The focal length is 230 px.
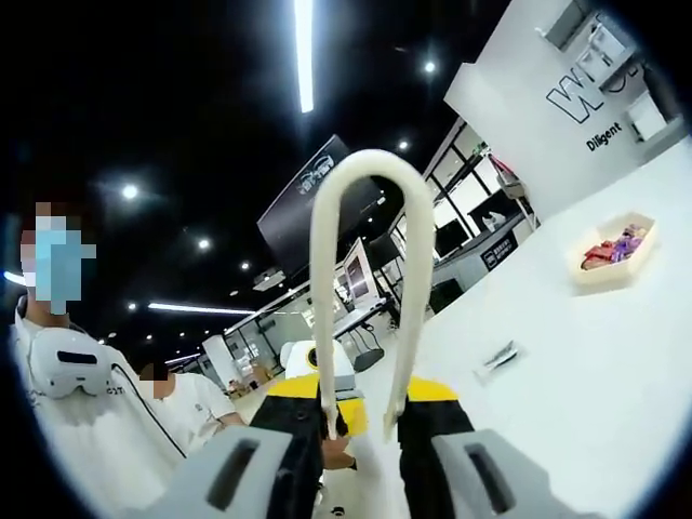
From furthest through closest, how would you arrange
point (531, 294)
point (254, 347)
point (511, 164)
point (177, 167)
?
point (254, 347) → point (511, 164) → point (177, 167) → point (531, 294)

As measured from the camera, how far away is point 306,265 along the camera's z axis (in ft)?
3.236

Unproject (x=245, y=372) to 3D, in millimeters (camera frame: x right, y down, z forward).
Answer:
(-2689, 2361, 4585)

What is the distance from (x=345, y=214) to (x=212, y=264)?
145.97 inches

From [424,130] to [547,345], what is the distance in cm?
399.4

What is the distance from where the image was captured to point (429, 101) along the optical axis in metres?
2.546

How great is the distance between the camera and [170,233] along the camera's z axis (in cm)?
233.9

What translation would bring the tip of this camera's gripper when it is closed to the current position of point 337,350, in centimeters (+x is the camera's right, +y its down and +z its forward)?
(-3.5, 3.4, 12.3)

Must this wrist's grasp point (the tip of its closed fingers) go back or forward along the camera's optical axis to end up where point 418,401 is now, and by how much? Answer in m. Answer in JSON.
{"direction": "back", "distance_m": 0.049}

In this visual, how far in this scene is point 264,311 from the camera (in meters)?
5.046

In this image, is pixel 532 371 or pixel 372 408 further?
pixel 372 408

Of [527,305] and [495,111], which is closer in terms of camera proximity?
[527,305]

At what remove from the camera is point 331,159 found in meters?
0.811

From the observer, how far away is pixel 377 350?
0.625 metres

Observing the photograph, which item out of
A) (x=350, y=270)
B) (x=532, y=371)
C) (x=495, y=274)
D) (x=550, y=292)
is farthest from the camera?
(x=350, y=270)

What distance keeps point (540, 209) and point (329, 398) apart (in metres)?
2.879

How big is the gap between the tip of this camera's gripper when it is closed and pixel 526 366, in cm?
21.2

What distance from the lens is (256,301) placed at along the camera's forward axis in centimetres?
497.3

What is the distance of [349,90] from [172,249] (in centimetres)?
328.5

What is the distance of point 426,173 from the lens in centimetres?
426.1

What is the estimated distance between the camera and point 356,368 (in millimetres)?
589

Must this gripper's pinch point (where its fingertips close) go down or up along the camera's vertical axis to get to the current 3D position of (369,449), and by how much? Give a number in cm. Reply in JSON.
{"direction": "down", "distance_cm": 17.4}

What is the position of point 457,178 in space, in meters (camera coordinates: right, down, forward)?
(1.805, -1.725, 3.629)

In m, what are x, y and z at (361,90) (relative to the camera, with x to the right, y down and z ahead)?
(0.032, -2.179, 2.064)

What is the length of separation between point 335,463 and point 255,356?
5567 millimetres

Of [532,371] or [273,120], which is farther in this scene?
[273,120]

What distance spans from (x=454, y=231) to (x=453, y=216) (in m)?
1.677
